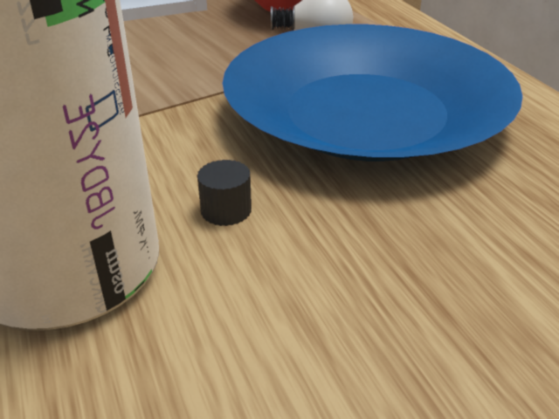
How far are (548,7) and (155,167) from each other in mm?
633

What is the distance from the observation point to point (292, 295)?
8.29 inches

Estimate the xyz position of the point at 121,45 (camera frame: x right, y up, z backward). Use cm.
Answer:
(-4.3, 4.5, -17.0)

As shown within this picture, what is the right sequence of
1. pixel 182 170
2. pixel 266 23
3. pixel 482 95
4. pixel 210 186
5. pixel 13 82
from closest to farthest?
1. pixel 13 82
2. pixel 210 186
3. pixel 182 170
4. pixel 482 95
5. pixel 266 23

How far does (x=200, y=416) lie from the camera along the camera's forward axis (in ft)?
0.568

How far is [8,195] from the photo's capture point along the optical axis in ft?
0.533

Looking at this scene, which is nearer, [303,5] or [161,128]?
[161,128]

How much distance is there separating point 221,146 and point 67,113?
133 millimetres

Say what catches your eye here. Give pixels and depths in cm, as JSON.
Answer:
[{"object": "cap", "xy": [224, 192], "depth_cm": 23.1}, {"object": "bulb", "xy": [313, 14], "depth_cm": 35.4}]

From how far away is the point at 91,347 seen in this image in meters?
0.193

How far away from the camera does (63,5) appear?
144mm

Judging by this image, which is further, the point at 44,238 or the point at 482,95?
the point at 482,95

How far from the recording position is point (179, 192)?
0.848ft

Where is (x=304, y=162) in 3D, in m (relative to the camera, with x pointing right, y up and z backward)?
(0.011, 0.021, -0.276)

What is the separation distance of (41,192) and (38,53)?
0.038 m

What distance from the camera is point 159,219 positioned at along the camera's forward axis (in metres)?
0.244

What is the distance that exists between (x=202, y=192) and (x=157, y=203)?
0.085ft

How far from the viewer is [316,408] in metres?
0.175
